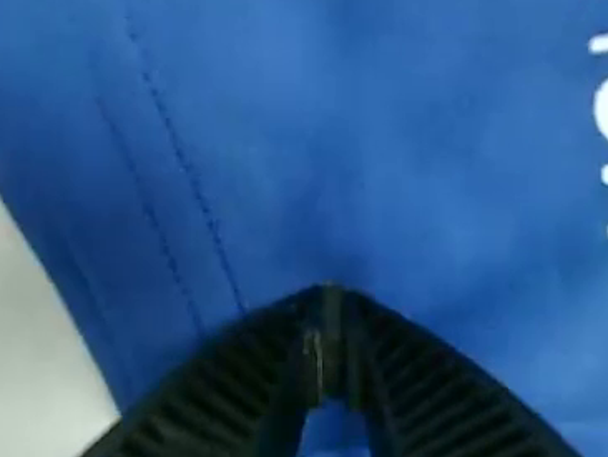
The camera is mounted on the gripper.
1. Can you see whether the surface at [241, 454] or the surface at [353, 265] is farther from the camera?
Options: the surface at [241, 454] | the surface at [353, 265]
the surface at [353, 265]
2. Give the 3D distance separating the surface at [441, 452] and the surface at [353, 265].
Options: 0.076 m | 0.037 m
0.037 m
3. Say how far the surface at [35, 72] is from the surface at [550, 93].
Options: 0.015 m | 0.073 m | 0.033 m | 0.161 m
0.073 m
4. What's the depth of the surface at [441, 452] in this frame?
Options: 0.090 m | 0.143 m
0.090 m
5. What depth would a depth sensor at the camera report for the surface at [509, 216]?
Options: 0.114 m | 0.205 m
0.114 m
6. Does the surface at [462, 336] fall at a range of less than 0.27 m from the camera?
Options: No | Yes
Yes
